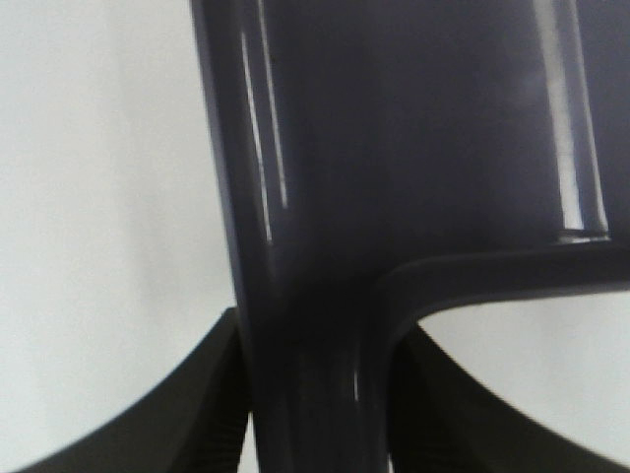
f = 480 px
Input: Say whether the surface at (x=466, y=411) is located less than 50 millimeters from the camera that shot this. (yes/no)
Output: No.
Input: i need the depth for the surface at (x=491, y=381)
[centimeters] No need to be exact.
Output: 19 centimeters.
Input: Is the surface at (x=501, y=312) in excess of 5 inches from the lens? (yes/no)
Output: Yes.
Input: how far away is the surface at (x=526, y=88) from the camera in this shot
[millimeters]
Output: 146 millimeters.
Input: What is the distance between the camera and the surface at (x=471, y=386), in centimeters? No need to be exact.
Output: 8 centimeters.
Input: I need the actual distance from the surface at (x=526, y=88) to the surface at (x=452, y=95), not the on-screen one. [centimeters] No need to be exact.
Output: 2 centimeters.
